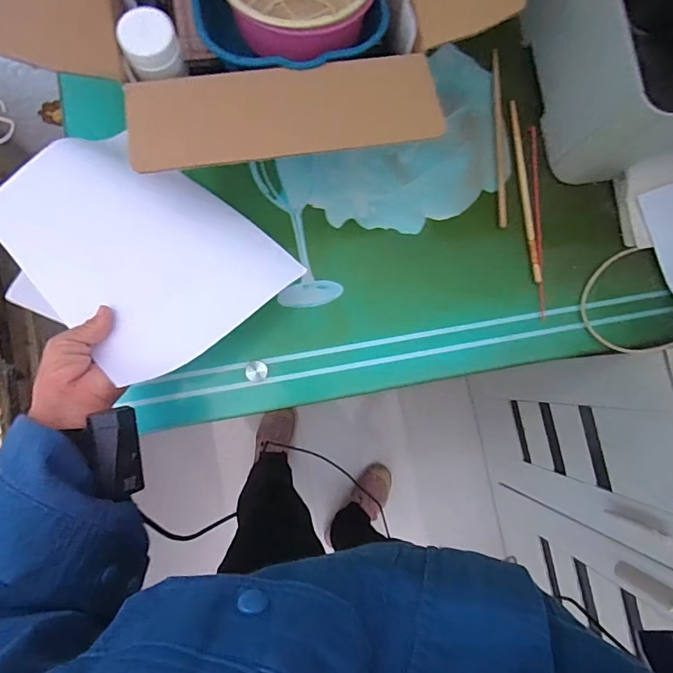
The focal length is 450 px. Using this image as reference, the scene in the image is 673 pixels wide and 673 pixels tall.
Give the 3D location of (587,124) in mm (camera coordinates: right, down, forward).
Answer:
(280, -237, 504)

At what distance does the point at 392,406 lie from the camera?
2.100 m

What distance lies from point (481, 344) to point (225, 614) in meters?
0.439

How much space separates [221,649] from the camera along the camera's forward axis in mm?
185

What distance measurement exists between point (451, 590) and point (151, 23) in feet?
1.715

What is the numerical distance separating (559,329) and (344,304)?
27.0 centimetres

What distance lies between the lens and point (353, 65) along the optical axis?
441 millimetres

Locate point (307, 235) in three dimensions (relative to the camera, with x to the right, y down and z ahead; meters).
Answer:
(-0.036, -0.124, 0.555)

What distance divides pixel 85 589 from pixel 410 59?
1.752ft

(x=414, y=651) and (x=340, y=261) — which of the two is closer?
(x=414, y=651)

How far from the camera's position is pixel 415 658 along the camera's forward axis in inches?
8.28

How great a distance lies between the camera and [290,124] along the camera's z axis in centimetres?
42.5

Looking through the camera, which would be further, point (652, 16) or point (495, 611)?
point (652, 16)

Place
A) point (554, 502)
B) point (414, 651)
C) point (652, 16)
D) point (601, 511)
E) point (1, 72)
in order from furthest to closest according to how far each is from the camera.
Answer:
point (554, 502) > point (601, 511) > point (1, 72) > point (652, 16) > point (414, 651)

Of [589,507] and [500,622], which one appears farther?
[589,507]

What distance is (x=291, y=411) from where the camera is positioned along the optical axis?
3.982 feet

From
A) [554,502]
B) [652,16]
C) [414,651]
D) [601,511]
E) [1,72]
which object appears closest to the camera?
[414,651]

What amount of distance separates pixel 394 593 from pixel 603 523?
679mm

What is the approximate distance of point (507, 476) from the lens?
3.609 feet

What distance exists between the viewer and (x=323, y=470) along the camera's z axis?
1.239 m

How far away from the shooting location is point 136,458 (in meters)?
0.357

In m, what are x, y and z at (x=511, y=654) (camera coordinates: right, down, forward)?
(0.082, 0.149, 0.212)

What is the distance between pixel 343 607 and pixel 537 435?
0.803 meters
